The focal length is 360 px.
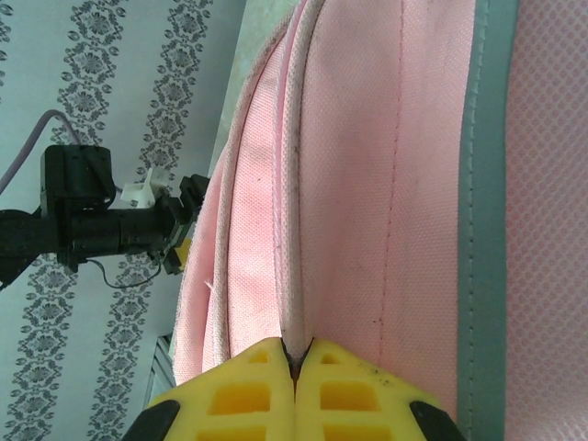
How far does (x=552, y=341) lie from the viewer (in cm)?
9.5

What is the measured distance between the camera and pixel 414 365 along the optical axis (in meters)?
0.10

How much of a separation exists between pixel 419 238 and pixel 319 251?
30 mm

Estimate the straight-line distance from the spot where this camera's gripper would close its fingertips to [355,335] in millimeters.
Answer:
20

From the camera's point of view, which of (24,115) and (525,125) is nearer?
(525,125)

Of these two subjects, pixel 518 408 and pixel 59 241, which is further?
pixel 59 241

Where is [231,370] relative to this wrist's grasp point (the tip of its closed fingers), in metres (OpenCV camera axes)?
(-0.014, -0.005, -0.019)

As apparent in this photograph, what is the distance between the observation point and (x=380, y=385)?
6.8 centimetres

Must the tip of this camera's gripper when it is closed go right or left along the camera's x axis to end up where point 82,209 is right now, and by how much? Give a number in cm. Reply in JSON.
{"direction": "left", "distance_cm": 23.6}

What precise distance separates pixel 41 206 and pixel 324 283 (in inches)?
15.57

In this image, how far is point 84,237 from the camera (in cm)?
38.8

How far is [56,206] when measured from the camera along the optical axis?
37.3cm

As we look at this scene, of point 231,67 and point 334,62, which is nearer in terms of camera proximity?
point 334,62

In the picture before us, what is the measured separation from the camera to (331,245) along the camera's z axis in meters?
0.11

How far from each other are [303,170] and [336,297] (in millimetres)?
38

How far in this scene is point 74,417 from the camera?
68.9cm

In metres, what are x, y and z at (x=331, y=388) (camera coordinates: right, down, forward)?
(0.007, 0.032, 0.071)

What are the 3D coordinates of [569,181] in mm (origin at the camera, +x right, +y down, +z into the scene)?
(75, -12, 97)

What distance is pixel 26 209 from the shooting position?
55.5 centimetres

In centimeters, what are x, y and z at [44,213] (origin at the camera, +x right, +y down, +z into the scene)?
(-26.0, -1.1, 37.2)

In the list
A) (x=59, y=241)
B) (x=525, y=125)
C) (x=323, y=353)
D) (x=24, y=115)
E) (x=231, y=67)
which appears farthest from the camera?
(x=231, y=67)

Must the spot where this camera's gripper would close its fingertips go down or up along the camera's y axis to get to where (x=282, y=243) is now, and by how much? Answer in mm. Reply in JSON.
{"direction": "up", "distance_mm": 30}

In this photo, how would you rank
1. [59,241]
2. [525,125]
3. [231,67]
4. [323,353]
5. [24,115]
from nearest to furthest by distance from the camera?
1. [323,353]
2. [525,125]
3. [59,241]
4. [24,115]
5. [231,67]

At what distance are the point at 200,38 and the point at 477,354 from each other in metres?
0.69

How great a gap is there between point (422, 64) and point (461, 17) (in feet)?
0.06

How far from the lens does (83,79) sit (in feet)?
1.82

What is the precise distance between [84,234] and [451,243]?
1.295 feet
